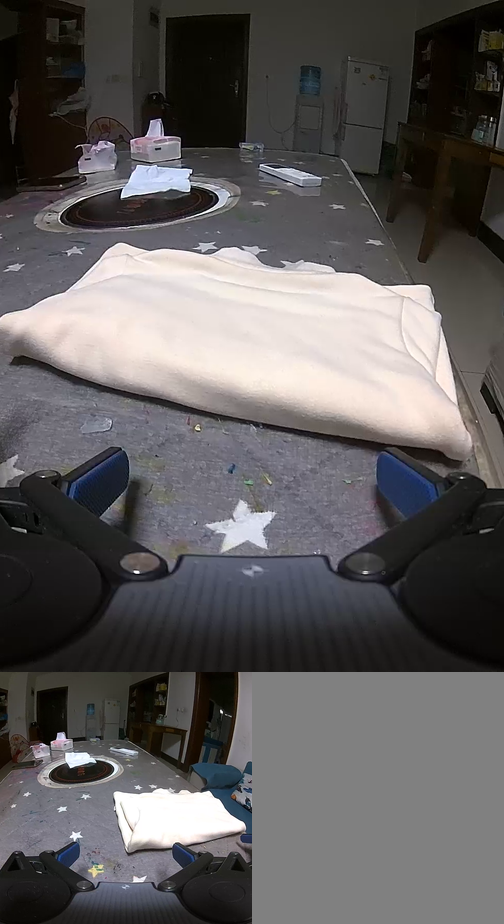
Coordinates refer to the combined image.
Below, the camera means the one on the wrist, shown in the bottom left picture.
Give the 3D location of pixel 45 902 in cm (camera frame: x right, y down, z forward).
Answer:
(-3.2, 4.1, 3.9)

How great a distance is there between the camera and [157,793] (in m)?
0.331

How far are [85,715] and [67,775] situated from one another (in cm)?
461.8

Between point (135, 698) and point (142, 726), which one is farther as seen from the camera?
point (135, 698)

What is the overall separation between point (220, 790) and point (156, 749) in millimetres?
2309

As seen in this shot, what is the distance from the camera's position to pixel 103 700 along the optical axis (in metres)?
3.883

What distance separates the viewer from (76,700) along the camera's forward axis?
145.23 inches

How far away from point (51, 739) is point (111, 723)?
2.018 m

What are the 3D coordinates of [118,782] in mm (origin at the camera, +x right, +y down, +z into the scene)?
(-21, -47, 418)

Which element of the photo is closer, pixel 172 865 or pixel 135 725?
pixel 172 865

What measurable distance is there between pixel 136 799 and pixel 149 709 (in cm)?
414.1

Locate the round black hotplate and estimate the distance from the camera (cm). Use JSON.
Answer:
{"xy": [81, 771], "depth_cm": 48.4}

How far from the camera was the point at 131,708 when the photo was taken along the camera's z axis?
161.89 inches

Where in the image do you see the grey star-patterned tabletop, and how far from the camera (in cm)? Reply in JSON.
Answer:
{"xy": [28, 819], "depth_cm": 25.2}

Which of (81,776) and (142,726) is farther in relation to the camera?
(142,726)

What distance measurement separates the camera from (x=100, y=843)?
223 mm

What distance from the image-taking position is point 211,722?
2.760m

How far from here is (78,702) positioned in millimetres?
3751

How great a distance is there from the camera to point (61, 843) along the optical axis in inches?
8.40
